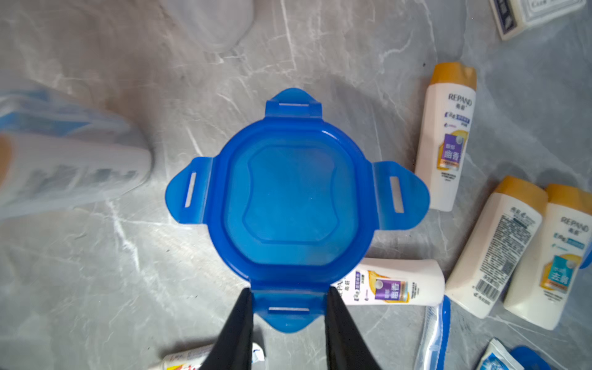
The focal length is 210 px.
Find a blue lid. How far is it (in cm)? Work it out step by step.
Pixel: (290, 198)
Edge pixels: (233, 137), (356, 264)
Span in pixels = sqrt((356 - 233)^2 + (264 - 137)^2) = 177 px
Real span: about 8.3 cm
Depth = focal length * real span / span in pixels = 210 * 8.3 / 177 = 9.8 cm
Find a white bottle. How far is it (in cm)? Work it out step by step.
Pixel: (449, 107)
Edge pixels: (434, 208), (456, 62)
Span in pixels = sqrt((456 - 434)^2 + (208 - 62)^2) = 148 px
Real span: about 11.9 cm
Depth = focal length * real span / span in pixels = 210 * 11.9 / 148 = 16.9 cm
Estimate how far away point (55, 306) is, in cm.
19.7
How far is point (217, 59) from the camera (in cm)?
19.5
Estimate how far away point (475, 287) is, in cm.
17.8
